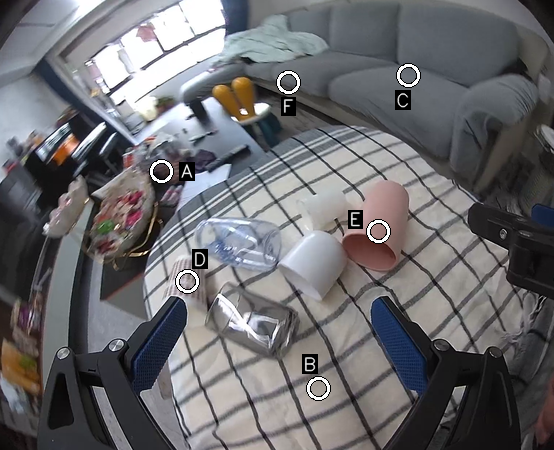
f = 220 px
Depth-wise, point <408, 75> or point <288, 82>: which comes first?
Looks like point <408, 75>.
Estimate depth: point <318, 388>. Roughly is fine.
That's 202 millimeters.
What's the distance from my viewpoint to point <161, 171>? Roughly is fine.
The depth is 686 millimeters.
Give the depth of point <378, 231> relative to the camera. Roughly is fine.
Point <378, 231> sits about 222 millimeters away.
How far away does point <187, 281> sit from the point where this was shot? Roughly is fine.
279 millimeters.
